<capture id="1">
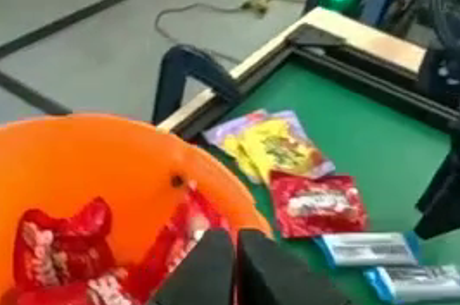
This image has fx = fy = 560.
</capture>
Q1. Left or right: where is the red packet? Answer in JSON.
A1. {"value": "right"}

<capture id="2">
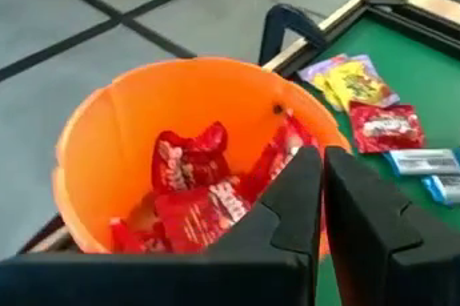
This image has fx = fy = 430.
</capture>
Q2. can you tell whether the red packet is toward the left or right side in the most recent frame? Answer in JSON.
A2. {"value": "right"}

